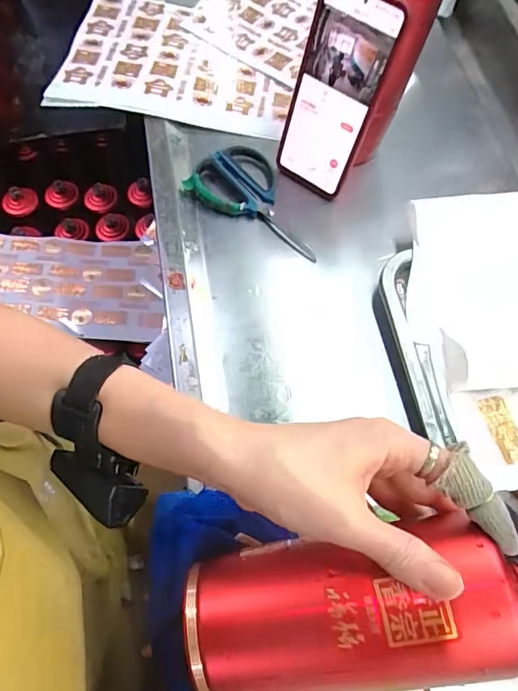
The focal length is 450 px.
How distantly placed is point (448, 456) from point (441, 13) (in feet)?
2.452

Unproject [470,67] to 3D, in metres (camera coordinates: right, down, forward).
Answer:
(0.325, -0.423, 0.774)

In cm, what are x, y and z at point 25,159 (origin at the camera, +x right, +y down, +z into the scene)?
(-55.4, -43.0, 109.7)

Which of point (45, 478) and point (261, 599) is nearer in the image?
point (261, 599)

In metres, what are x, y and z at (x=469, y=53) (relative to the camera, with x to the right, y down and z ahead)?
(0.319, -0.439, 0.767)

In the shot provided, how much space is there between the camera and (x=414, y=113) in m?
0.698

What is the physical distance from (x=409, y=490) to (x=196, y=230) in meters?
0.337

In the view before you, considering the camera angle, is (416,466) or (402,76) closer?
(416,466)

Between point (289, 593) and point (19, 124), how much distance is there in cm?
118.1

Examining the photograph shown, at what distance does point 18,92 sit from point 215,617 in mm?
1157

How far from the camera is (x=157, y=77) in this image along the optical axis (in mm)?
575

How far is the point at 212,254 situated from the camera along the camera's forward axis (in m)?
0.475

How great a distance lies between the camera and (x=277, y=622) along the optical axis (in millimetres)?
229

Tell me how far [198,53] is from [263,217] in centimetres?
27.1

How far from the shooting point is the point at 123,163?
3.748ft

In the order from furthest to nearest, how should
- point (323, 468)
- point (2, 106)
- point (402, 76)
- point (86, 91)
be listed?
point (2, 106) > point (86, 91) > point (402, 76) > point (323, 468)

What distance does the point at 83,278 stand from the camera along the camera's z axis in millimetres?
919

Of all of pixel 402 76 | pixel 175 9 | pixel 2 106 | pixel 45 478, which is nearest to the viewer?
pixel 45 478

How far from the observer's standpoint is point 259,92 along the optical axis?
0.602m

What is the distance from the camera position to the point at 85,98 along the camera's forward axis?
0.555m

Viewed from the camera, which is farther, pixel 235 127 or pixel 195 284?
pixel 235 127

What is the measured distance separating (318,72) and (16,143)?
906 millimetres

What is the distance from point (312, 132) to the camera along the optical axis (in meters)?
0.486
